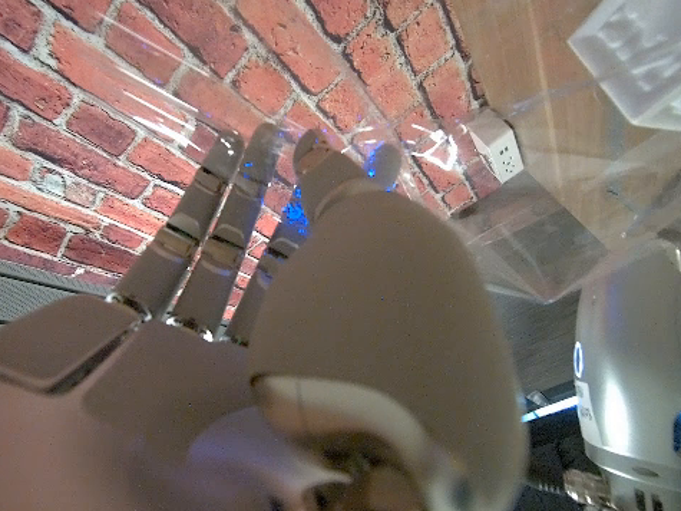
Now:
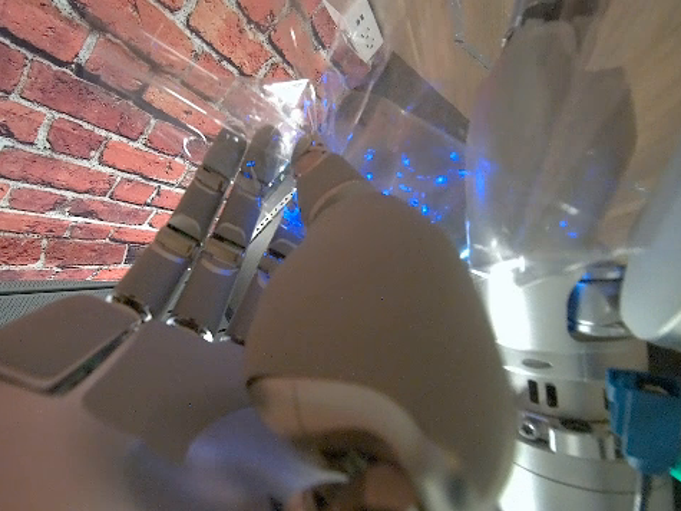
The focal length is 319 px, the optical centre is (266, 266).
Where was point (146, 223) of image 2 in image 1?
hidden
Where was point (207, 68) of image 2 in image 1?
hidden
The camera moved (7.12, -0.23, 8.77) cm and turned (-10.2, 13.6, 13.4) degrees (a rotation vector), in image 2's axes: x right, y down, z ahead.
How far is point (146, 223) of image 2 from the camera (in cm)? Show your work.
Match in image 1: hidden, so can't triangulate
Depth ~ 79.1 cm
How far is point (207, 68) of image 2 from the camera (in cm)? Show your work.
Match in image 1: hidden, so can't triangulate
Depth ~ 54.6 cm
